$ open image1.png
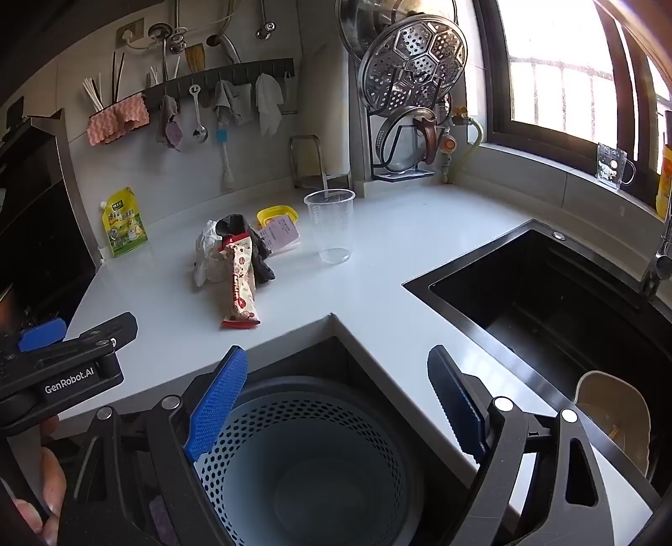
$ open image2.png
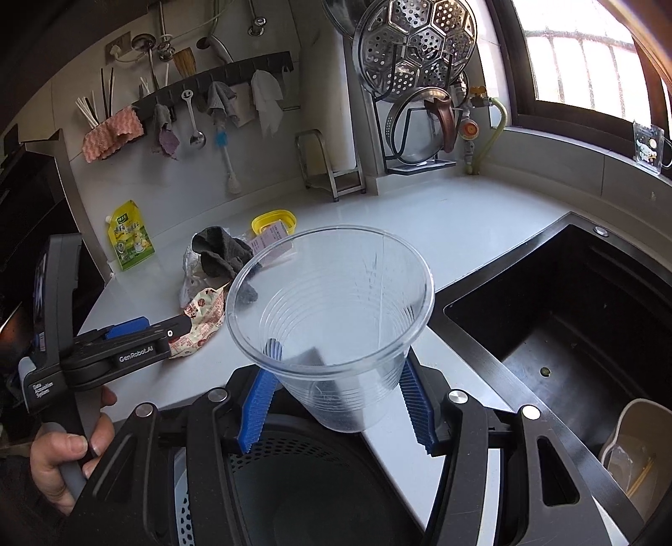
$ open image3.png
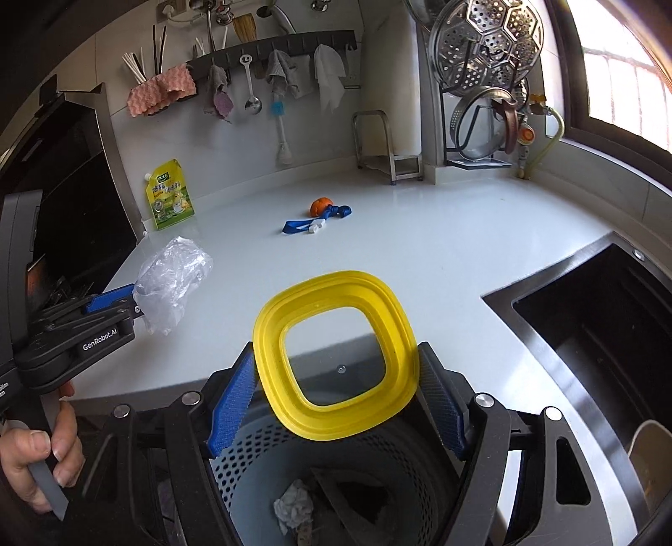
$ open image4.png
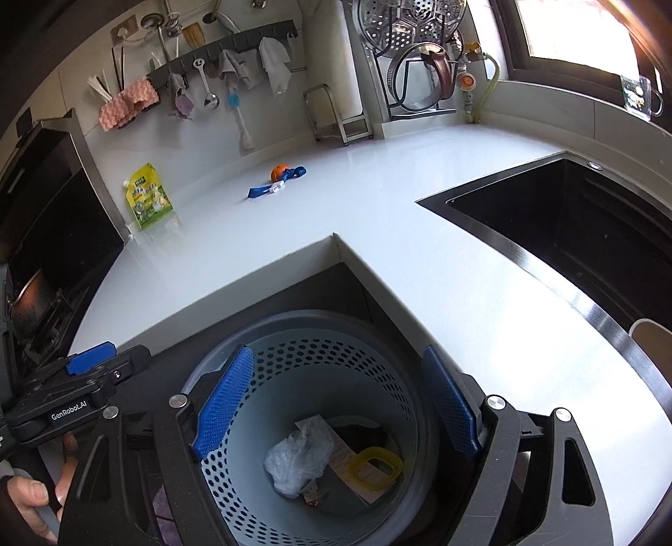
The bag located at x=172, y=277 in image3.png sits 178mm from the camera.
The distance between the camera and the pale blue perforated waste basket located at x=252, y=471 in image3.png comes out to 265mm.
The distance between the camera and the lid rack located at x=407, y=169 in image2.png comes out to 489mm.
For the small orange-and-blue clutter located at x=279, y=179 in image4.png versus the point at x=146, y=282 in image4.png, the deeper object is the small orange-and-blue clutter located at x=279, y=179 in image4.png.
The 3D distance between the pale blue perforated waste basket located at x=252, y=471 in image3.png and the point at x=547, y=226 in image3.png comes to 581mm.
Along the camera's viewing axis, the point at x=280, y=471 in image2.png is 300mm out.
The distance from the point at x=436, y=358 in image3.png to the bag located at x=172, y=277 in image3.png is 195mm.
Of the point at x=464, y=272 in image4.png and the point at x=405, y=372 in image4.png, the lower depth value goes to the point at x=464, y=272 in image4.png.
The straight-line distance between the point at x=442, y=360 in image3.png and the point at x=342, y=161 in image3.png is 651mm.
